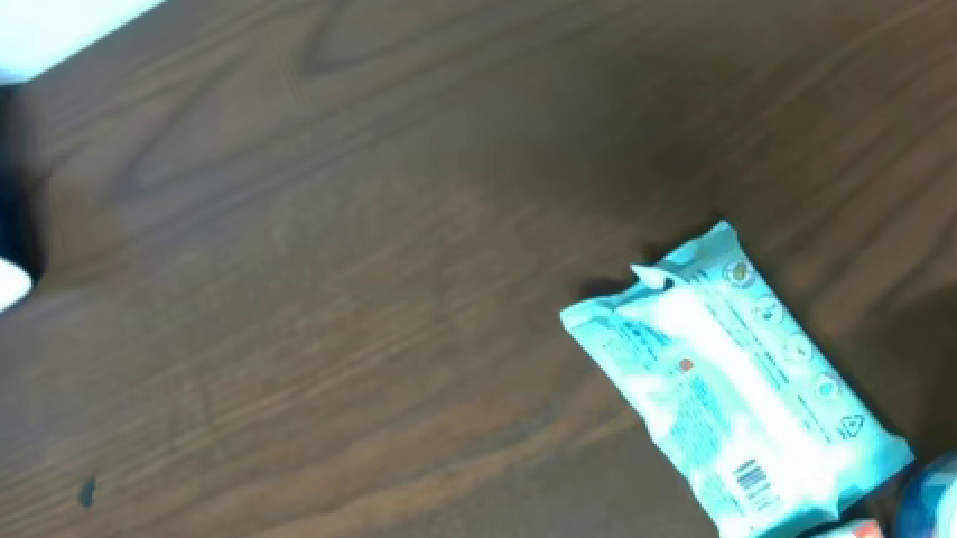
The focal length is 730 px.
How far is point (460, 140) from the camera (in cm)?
37.6
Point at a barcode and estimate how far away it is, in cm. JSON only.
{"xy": [754, 480], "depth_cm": 29.4}
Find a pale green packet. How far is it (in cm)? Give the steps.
Location: (778, 444)
Edges: (653, 265), (829, 521)
Size in the image = √((829 - 653)² + (521 - 265)²) = 311 px
Physical size ≈ 12.7 cm
Depth = focal length · physical size / size in the image = 730 · 12.7 / 311 = 29.8 cm
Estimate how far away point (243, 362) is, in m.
0.381
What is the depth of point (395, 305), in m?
0.366
